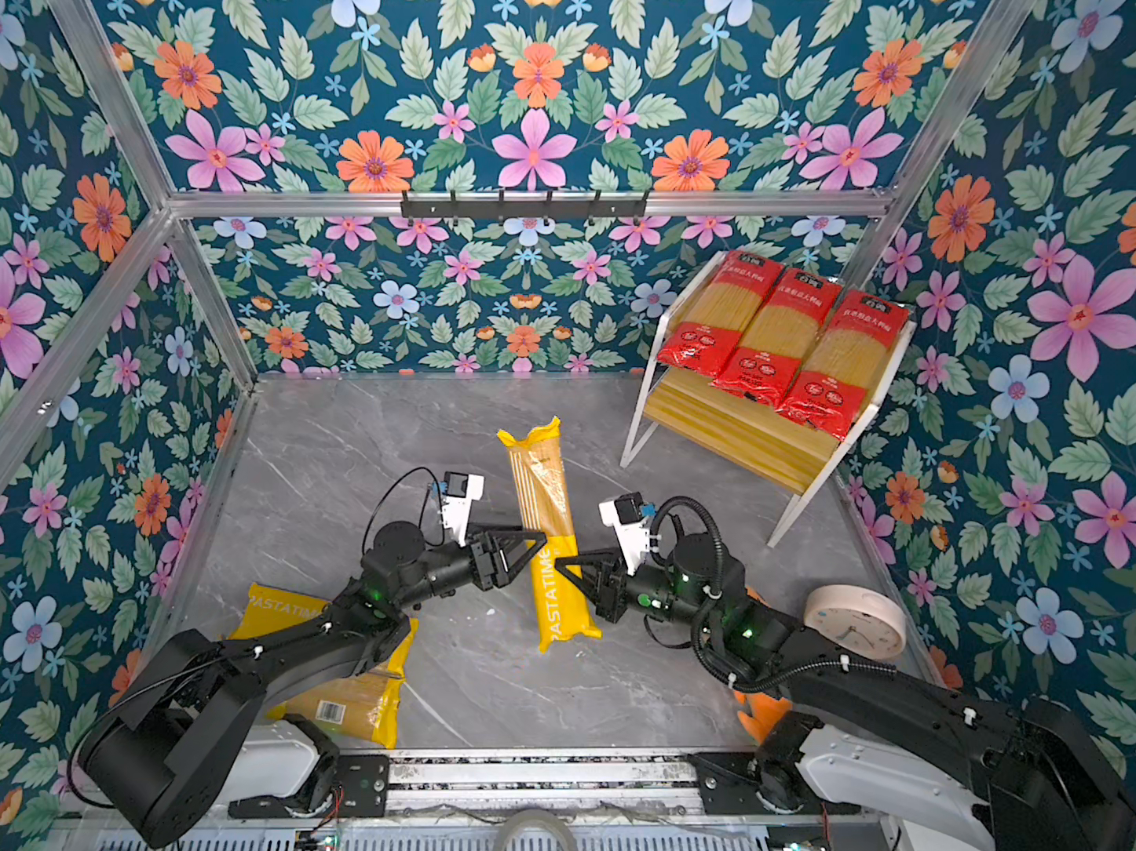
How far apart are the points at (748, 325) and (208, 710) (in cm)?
77.3
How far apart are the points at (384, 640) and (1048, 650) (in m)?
0.819
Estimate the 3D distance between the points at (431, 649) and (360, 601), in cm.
24.8
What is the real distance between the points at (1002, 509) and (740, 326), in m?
0.430
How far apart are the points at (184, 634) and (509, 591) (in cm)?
54.4
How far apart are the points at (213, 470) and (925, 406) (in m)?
1.272
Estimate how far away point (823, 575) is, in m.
0.946
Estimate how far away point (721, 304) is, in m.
0.827
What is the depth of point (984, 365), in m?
0.800
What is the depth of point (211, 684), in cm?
47.8
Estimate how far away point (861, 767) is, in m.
0.578
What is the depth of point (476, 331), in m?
1.184
